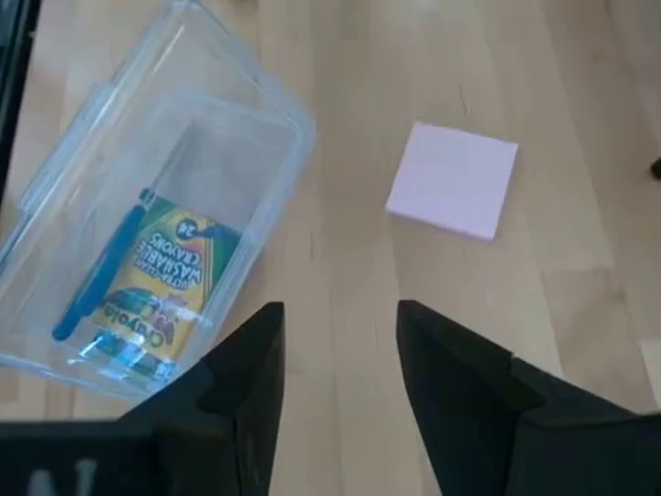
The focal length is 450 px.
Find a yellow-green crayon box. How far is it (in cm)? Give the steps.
Position in the image: (148, 314)
Endpoints: (122, 361), (200, 215)
Size in pixels = √((200 - 122)² + (361 - 215)²) = 166 px
Actual size ≈ 11.1 cm
Distance from the camera = focal length · actual size / size in pixels = 450 · 11.1 / 166 = 30.1 cm
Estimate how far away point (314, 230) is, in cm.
33.5
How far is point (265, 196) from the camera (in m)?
0.342
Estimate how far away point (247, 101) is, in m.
0.383
